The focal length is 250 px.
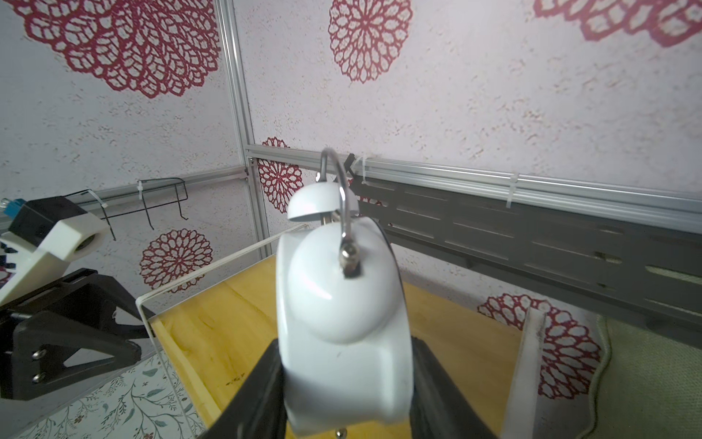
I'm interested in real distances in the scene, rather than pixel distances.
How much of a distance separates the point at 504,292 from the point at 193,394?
437 mm

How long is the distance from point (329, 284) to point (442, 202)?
0.329m

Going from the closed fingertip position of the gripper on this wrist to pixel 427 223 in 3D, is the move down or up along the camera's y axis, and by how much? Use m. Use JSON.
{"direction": "up", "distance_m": 0.039}

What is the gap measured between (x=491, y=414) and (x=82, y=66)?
2.613 feet

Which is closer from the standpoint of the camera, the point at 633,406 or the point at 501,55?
the point at 633,406

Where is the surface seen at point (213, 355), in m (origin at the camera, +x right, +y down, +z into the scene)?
(-0.110, 0.107, 0.200)

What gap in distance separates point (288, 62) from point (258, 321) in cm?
53.7

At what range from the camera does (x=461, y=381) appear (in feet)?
0.593

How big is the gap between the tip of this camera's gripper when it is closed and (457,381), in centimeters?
13.3

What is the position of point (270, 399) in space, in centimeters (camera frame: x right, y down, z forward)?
(-2.3, 5.0, 7.1)

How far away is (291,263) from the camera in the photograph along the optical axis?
0.286 feet

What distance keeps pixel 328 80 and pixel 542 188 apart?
413 millimetres

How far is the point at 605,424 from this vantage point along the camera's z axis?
0.892ft

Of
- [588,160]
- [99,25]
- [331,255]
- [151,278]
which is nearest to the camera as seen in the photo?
[331,255]

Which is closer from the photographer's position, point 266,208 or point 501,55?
point 501,55

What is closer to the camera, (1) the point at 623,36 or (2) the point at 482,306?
(1) the point at 623,36

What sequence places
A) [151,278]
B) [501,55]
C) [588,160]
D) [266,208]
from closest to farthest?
[588,160] → [501,55] → [151,278] → [266,208]

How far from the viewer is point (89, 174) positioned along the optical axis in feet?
1.698

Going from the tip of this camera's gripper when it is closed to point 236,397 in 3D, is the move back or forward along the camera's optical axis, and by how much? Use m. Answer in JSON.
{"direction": "back", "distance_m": 0.028}

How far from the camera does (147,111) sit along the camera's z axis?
0.568m

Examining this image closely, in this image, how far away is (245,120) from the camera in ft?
2.345

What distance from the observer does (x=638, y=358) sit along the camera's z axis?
0.250m

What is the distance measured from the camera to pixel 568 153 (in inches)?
11.98

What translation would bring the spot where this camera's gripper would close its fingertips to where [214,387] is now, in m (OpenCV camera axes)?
(-0.097, 0.065, 0.081)

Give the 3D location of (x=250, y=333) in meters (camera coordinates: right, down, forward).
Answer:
(-0.088, 0.099, 0.220)

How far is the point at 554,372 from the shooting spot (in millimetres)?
388

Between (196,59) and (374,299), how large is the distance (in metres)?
0.770
